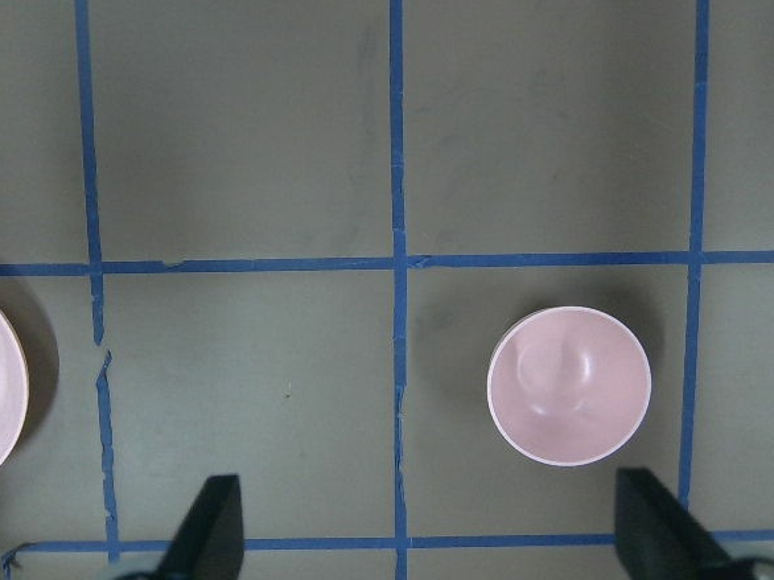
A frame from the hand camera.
On which side, left or right, of the fingers is the bowl seen at <568, 371>? -> right
Would moving the gripper 50 centimeters in its pointing direction leave it still before the bowl seen at <568, 371>? -> no
